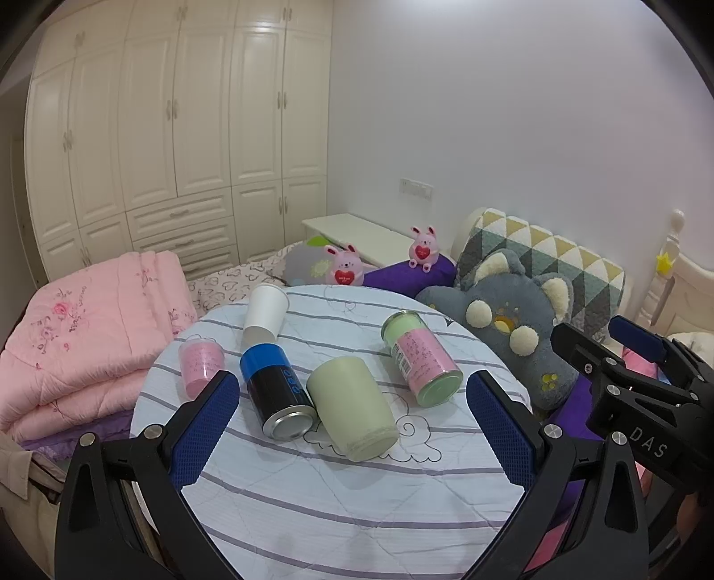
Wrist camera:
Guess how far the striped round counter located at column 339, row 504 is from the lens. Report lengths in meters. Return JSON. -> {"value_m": 0.214}
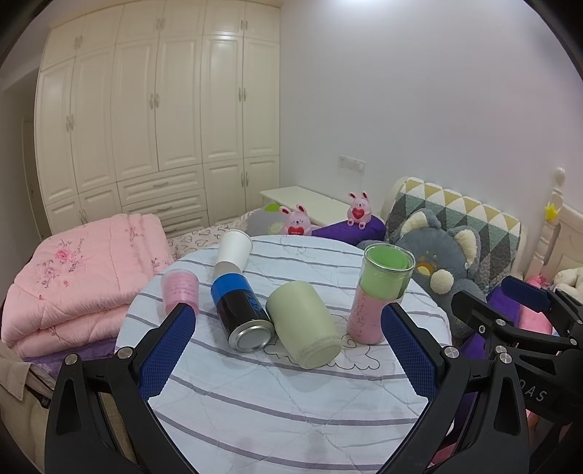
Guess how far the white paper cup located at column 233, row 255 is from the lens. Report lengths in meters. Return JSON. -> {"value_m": 0.410}
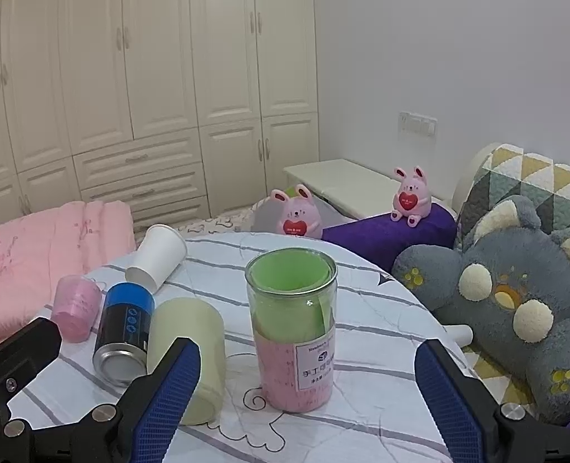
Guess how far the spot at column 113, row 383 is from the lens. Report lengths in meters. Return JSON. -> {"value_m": 0.297}
